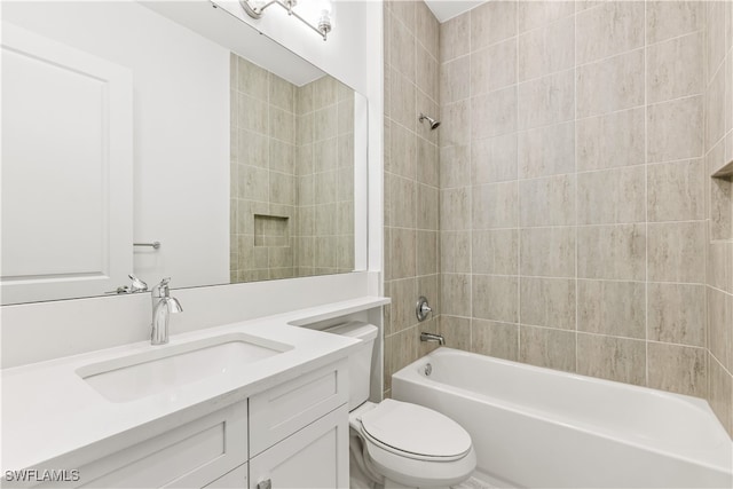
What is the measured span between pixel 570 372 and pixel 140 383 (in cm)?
205

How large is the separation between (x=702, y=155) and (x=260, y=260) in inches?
81.7

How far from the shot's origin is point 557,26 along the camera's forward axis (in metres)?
1.95

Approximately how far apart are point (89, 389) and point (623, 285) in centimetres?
219

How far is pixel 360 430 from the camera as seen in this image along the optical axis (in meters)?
1.38

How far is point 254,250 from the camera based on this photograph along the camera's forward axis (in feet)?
4.29

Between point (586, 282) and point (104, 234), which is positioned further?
point (586, 282)

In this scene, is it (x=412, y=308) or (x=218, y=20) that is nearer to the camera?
(x=218, y=20)

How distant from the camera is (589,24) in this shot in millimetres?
1851

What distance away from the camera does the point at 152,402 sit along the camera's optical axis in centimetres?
57

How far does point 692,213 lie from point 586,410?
3.66 ft

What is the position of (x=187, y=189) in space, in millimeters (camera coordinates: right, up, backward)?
(-593, 182, -1101)

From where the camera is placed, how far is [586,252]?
1.85 m

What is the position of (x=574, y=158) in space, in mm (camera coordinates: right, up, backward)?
(1181, 488, -1890)

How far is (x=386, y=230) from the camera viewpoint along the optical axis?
5.96 ft

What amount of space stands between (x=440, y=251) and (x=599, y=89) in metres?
1.29

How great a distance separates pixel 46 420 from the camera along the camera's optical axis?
51 centimetres

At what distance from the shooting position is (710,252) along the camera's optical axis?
150 cm

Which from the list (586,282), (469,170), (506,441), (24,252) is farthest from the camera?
(469,170)

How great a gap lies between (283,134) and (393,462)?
137cm

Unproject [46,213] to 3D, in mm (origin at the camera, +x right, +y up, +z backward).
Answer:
(-781, 75, -812)

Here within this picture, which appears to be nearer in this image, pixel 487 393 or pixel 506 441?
pixel 506 441

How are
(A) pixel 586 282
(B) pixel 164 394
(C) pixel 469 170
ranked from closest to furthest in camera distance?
(B) pixel 164 394 < (A) pixel 586 282 < (C) pixel 469 170
